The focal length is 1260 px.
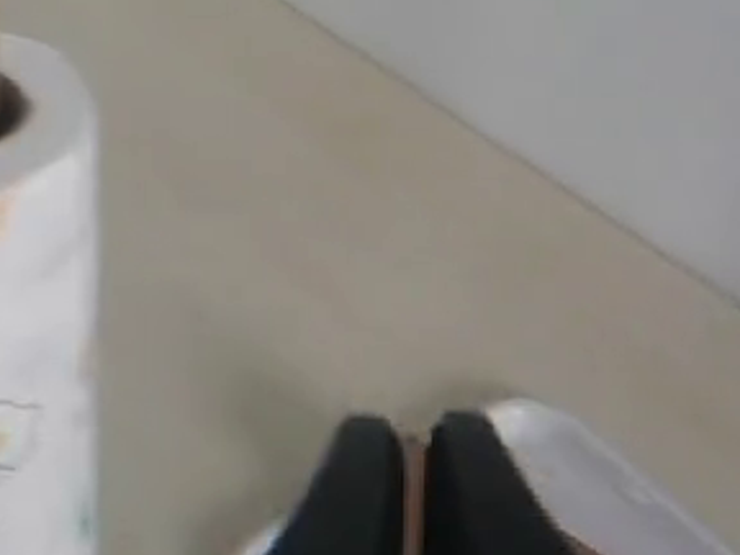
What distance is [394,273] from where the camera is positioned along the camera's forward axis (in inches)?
28.31

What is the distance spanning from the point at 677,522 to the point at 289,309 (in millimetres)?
228

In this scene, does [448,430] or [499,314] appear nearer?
[448,430]

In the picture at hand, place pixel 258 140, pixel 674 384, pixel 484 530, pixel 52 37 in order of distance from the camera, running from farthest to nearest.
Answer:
pixel 52 37 > pixel 258 140 > pixel 674 384 > pixel 484 530

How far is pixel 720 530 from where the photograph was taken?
1.935ft

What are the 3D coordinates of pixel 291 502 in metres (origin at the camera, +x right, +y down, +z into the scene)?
(-0.034, 0.099, 0.574)

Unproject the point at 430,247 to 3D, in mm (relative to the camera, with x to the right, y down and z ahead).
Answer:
(36, -17, 744)

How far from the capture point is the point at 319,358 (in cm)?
65.3

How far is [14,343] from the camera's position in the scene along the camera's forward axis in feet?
1.008

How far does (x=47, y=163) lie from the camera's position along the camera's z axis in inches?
11.48

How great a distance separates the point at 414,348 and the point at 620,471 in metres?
0.126

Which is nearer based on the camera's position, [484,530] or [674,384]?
[484,530]

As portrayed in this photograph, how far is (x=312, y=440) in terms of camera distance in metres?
0.606

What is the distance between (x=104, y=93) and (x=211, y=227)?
0.165 metres

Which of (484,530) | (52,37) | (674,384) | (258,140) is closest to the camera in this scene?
(484,530)

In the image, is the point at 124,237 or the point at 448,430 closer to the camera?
the point at 448,430

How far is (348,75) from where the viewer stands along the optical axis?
0.905 m

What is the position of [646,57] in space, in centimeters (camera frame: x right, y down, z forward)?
(16.2, -12.9, 73.0)

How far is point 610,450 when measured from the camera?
615 millimetres

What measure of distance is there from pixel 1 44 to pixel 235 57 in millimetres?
587

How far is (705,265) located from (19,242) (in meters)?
0.533

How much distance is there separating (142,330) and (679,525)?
279mm

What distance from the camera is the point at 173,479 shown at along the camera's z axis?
22.70 inches
